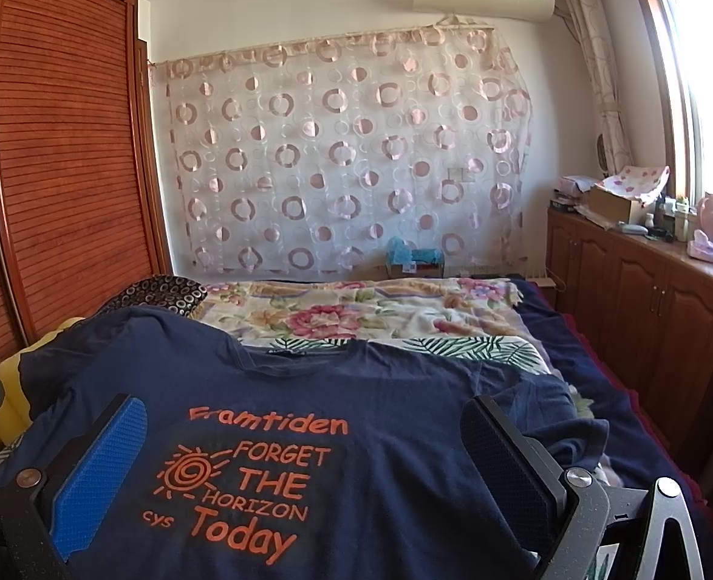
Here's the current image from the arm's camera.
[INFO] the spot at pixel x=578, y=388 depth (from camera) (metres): 0.81
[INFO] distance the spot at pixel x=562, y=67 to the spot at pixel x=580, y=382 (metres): 1.95
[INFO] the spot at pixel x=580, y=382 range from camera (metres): 0.83
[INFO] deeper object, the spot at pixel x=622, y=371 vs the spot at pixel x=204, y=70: spot at pixel x=204, y=70
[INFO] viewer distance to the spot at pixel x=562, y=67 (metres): 1.80
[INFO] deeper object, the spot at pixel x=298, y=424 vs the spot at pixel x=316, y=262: spot at pixel x=316, y=262
